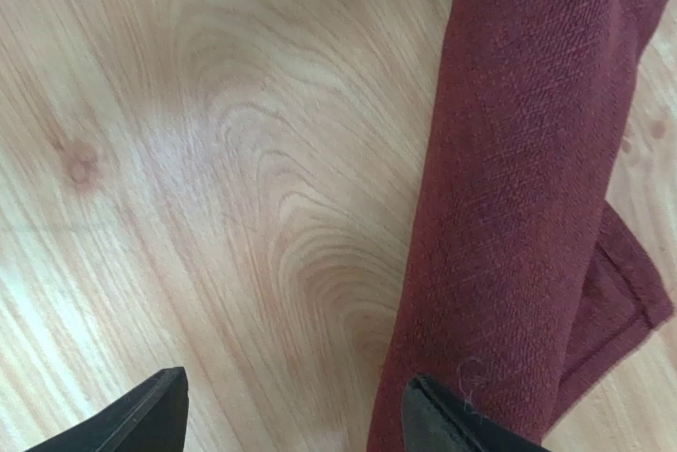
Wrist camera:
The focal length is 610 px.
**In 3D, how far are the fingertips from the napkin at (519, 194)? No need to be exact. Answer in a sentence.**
The Euclidean distance from the gripper fingertips to the napkin at (519, 194) is 8 centimeters.

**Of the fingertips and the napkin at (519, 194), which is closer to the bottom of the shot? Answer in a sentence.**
The fingertips are nearer the bottom of the shot than the napkin at (519, 194).

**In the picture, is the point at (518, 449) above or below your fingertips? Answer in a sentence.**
The point at (518, 449) appears below the fingertips in the picture.

